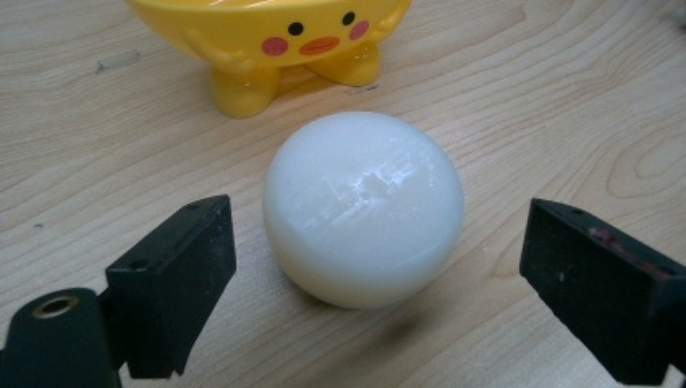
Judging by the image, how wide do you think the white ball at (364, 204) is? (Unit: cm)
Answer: 6.2
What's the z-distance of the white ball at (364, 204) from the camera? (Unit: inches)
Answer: 4.0
